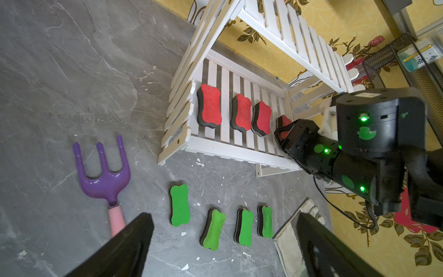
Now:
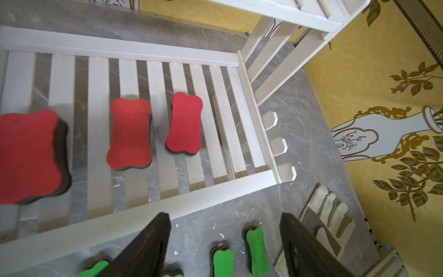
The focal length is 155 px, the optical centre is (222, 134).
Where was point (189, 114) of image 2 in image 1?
[266, 114]
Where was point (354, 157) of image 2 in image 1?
[334, 191]
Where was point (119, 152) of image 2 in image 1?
[240, 118]
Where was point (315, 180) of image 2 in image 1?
[306, 194]
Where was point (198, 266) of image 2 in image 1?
[230, 215]
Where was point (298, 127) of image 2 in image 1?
hidden
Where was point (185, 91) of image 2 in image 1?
[259, 101]
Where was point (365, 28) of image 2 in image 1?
hidden
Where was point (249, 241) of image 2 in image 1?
[263, 213]
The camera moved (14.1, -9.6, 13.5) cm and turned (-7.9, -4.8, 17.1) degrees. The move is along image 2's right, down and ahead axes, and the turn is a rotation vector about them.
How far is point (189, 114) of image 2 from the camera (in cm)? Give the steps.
Match in image 1: (266, 114)
Lens distortion: small
Without the rotation = (266, 114) rotated by (7.9, 4.8, -17.1) degrees = (270, 76)
Shift in x = 270 − 189 = 81 px
Pixels from centre = 270 − 222 = 48 px
Depth = (focal length × move right − pixels from centre × move ahead) / shift = (155 × 14.1 − 48 × 13.5) / 81 = (2185.5 − 648) / 81 = 1537.5 / 81 = 19.0 cm
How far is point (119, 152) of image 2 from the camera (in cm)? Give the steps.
Match in image 1: (240, 118)
Lens distortion: small
Without the rotation = (240, 118) rotated by (7.9, 4.8, -17.1) degrees = (245, 89)
Shift in x = 245 − 119 = 126 px
Pixels from centre = 245 − 222 = 23 px
Depth = (focal length × move right − pixels from centre × move ahead) / shift = (155 × 14.1 − 23 × 13.5) / 126 = (2185.5 − 310.5) / 126 = 1875 / 126 = 14.9 cm
